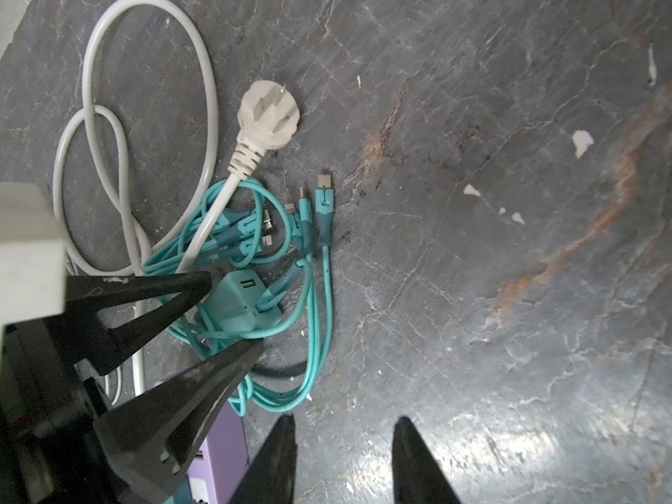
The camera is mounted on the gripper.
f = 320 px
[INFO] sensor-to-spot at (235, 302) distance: 196 millimetres
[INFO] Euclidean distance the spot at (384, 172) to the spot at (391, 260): 46 millimetres
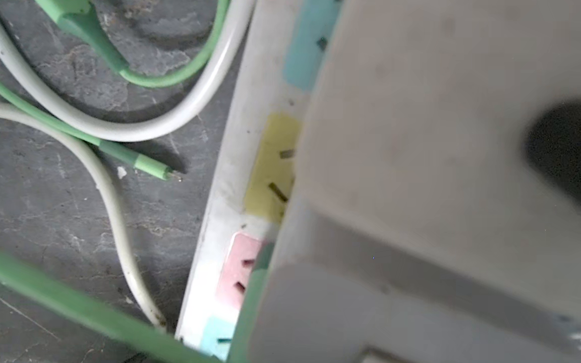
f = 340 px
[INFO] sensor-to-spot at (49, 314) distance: 205 millimetres
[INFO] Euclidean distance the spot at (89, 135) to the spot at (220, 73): 69 millimetres
